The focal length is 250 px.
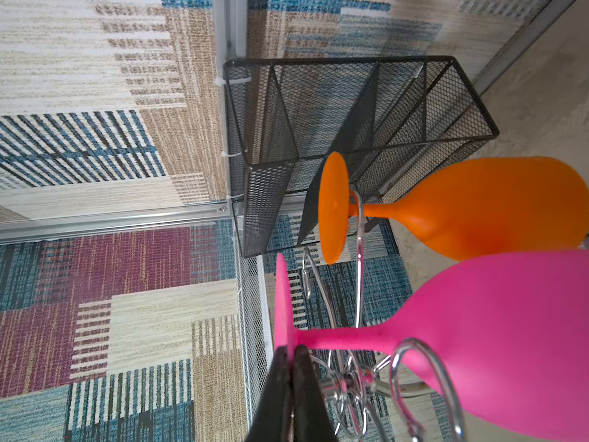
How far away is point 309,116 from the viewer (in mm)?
431

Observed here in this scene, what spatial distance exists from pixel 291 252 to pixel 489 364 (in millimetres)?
545

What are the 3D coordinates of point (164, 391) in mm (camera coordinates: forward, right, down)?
(494, -253, 310)

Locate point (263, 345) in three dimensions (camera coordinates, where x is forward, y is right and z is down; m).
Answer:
(0.526, -0.064, 0.240)

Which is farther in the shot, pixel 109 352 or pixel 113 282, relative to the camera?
pixel 113 282

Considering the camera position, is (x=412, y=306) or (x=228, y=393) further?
(x=228, y=393)

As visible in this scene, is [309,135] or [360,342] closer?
[360,342]

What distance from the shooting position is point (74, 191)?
0.463 m

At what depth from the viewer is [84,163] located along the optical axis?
403mm

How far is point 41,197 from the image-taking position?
1.503 ft

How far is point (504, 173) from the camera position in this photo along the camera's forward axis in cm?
17.3

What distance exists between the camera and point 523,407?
10.6 centimetres

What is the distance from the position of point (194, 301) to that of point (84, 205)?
291mm

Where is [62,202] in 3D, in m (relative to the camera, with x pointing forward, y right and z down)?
(0.486, -0.450, -0.034)

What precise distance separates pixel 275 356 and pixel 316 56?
351mm

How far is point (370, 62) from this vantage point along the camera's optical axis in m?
0.304

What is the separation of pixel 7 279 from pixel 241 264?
1.541 ft

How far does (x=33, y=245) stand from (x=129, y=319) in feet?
0.865

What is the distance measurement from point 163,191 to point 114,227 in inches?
6.11

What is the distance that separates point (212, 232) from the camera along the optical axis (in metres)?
0.630

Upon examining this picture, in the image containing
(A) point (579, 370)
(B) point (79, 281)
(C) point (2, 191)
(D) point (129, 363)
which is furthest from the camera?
(B) point (79, 281)

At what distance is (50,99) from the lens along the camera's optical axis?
11.69 inches

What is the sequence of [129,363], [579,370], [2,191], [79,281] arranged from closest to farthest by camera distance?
1. [579,370]
2. [2,191]
3. [129,363]
4. [79,281]
